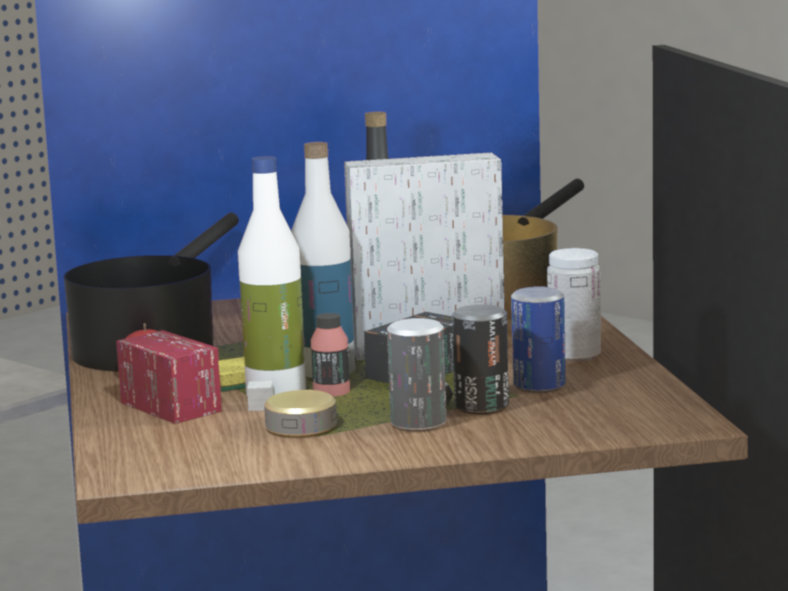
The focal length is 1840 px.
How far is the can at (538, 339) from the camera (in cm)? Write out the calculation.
True size ≈ 13.1 cm
Opposite edges: (537, 287), (539, 392)
Size in pixels = √((539 − 537)² + (392 − 287)²) = 105 px
Depth = focal length × true size / size in pixels = 1840 × 13.1 / 105 = 229.6 cm
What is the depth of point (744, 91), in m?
2.500
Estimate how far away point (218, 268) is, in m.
2.916
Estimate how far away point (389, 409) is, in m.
2.249
